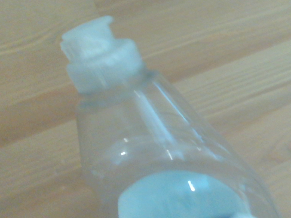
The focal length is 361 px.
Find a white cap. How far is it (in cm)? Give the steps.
Position in the image: (99, 57)
Edges: (67, 67), (133, 41)
Apparent size = √((133 - 67)² + (67 - 41)²) = 71 px
True size ≈ 6.9 cm
Depth = focal length · true size / apparent size = 361 · 6.9 / 71 = 35.1 cm
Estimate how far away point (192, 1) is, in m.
0.387
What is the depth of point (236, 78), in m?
0.351
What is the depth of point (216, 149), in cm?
31.5
